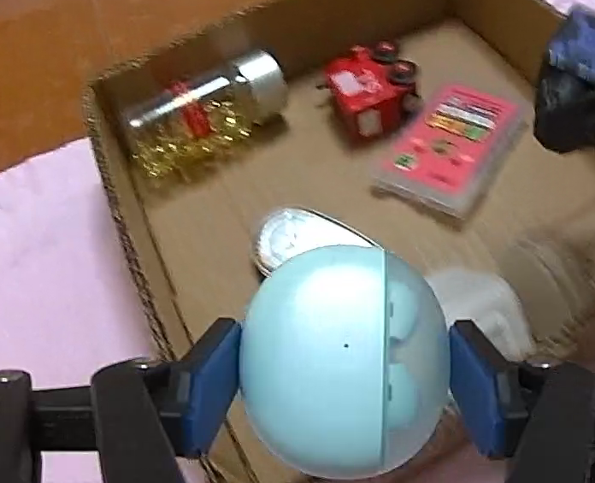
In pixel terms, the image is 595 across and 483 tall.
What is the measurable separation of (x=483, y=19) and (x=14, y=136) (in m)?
0.325

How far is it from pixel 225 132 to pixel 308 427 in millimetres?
240

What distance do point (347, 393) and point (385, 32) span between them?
0.313 metres

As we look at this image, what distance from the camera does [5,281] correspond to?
0.345m

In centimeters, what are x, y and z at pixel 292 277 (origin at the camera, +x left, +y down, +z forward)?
(0.1, 0.8, 14.4)

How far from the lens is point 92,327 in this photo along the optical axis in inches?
12.72

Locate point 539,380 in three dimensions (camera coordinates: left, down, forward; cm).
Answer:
(-4.1, 2.5, 10.3)

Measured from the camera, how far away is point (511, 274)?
24.3 centimetres

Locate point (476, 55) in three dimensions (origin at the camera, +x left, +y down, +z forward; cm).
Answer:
(-11.2, -11.6, 37.9)

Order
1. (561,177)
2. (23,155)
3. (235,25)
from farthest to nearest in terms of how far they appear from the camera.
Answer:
1. (23,155)
2. (235,25)
3. (561,177)

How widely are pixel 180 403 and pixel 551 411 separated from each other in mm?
61

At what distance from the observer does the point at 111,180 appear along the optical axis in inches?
11.23

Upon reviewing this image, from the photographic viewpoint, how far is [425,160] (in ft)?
1.047

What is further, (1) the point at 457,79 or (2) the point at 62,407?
(1) the point at 457,79

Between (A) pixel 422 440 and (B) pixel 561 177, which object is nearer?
(A) pixel 422 440

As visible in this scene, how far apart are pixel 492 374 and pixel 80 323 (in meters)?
0.263

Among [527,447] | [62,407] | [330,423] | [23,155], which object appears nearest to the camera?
[527,447]

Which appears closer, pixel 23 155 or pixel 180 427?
pixel 180 427

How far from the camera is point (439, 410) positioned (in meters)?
0.137

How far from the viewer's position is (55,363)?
31.4 cm

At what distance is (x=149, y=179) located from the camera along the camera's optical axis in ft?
1.159

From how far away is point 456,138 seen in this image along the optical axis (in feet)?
1.062
